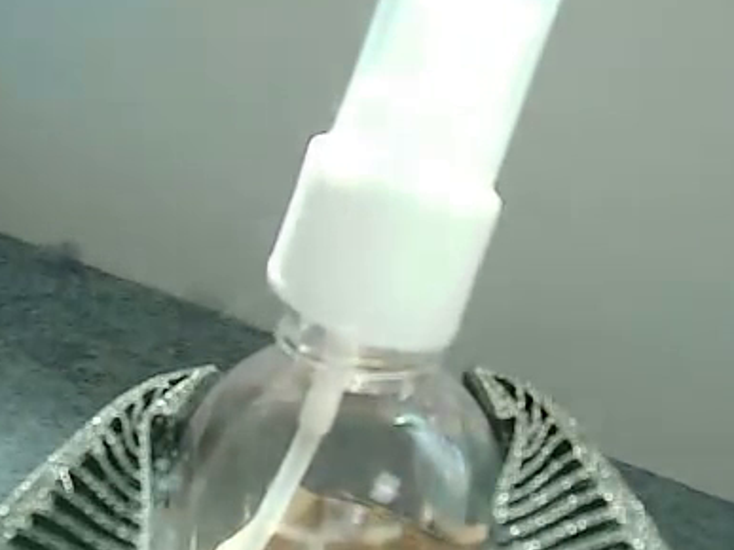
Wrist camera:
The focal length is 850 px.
> which is nearer, the capped bottle at (x=340, y=524) or the point at (x=148, y=348)
Format: JSON
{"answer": "capped bottle at (x=340, y=524)"}
> Tell me the distance from the viewpoint to the point at (x=729, y=403). Give it in metres. Format: JSON
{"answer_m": 0.289}
> State how much farther from the camera the point at (x=42, y=385) is than the point at (x=401, y=344). Give it in metres. Format: JSON
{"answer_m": 0.157}
